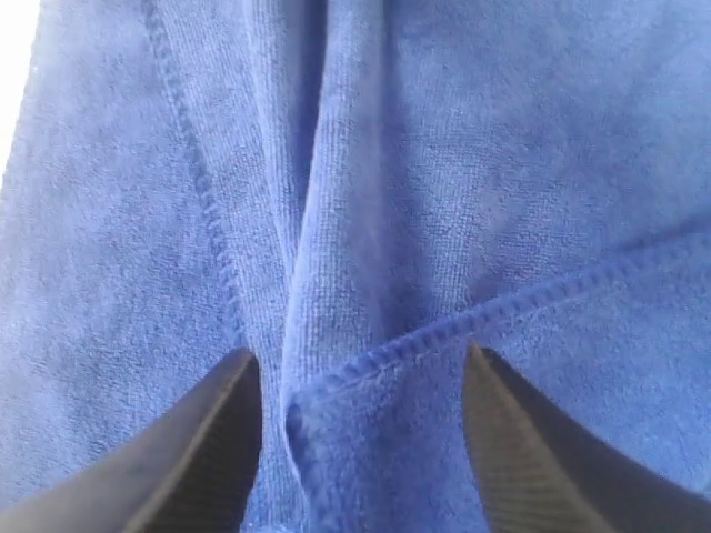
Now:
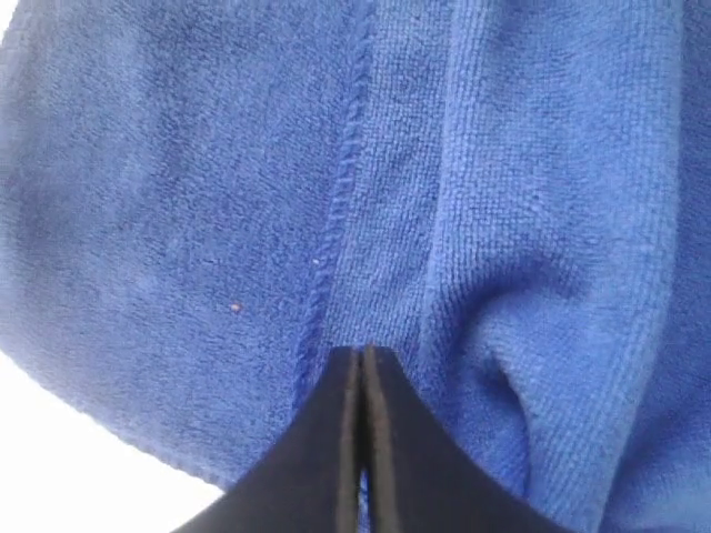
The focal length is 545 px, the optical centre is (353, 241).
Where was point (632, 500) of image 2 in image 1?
out of view
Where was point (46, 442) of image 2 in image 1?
out of view
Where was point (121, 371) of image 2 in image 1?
out of view
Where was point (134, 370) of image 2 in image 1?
out of view
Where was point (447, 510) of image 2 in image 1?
on the gripper
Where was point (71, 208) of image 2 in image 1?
out of view
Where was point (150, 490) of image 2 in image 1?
out of view
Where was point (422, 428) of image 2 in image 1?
on the gripper
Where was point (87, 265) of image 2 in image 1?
out of view
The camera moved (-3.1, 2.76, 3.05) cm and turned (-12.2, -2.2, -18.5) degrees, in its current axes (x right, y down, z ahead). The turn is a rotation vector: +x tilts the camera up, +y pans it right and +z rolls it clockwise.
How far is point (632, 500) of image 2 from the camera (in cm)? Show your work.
In image 1: out of view, so can't triangulate
Depth by eye ≈ 12.7 cm
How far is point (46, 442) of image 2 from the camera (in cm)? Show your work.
In image 1: out of view, so can't triangulate
Depth by eye ≈ 16.3 cm
